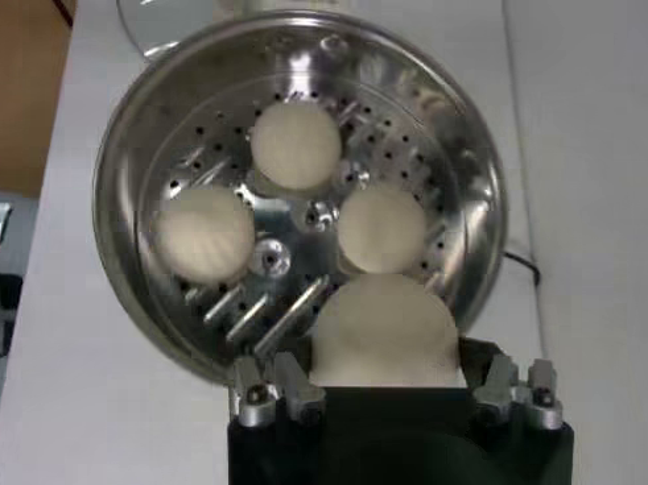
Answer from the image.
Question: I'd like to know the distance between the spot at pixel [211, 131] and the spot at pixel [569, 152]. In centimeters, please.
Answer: 41

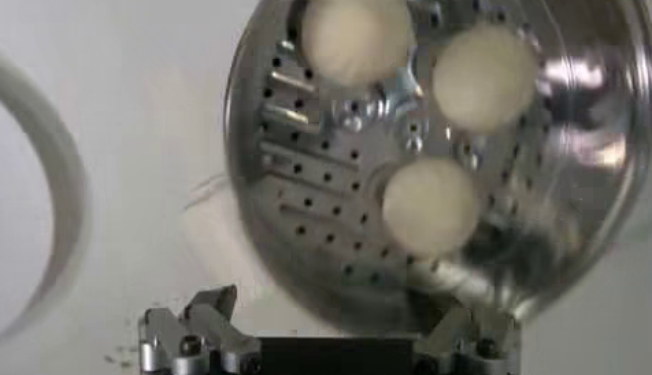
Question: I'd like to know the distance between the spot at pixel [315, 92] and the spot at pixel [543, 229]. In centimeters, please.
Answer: 22

